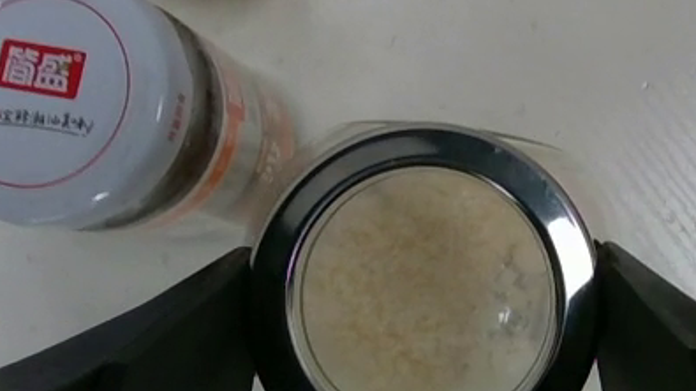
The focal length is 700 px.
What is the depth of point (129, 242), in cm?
24.4
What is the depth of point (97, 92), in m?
0.152
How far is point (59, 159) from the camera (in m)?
0.151
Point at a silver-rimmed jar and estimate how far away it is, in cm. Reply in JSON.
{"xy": [423, 310], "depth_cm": 13.0}
